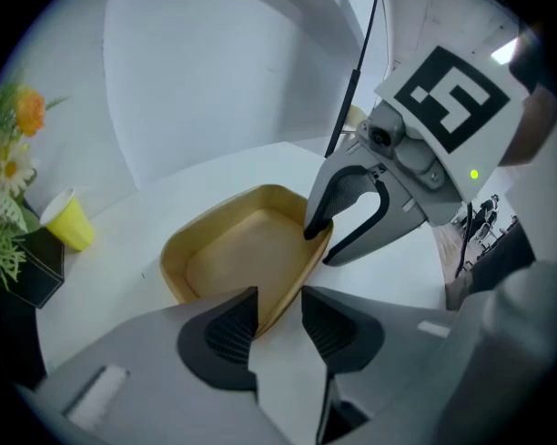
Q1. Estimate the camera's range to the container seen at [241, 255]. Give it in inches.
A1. 5.8 inches or so.

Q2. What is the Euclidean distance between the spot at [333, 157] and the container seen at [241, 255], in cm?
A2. About 14.1 centimeters apart.

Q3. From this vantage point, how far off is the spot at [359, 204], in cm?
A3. 30.2 centimeters or so.

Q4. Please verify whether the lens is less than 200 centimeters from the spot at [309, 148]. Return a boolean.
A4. true

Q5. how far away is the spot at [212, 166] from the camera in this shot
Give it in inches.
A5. Roughly 11.6 inches.

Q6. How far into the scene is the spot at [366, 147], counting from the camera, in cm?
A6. 9.9 centimeters.

